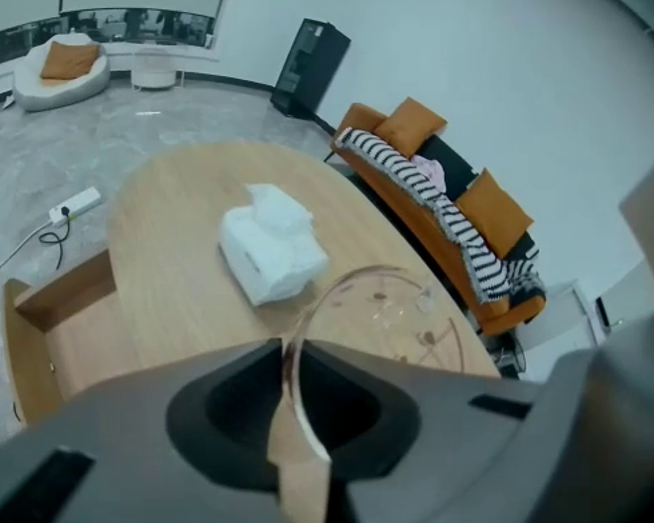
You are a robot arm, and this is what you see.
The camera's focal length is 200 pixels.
Guess how far the surface at column 345, row 66 is from the lens.
1.63m.
distance from camera to the striped throw at column 451, row 214?
1.15m.
Looking at this photo, what's the depth of the white tissue pack at column 272, row 248?
0.19m.
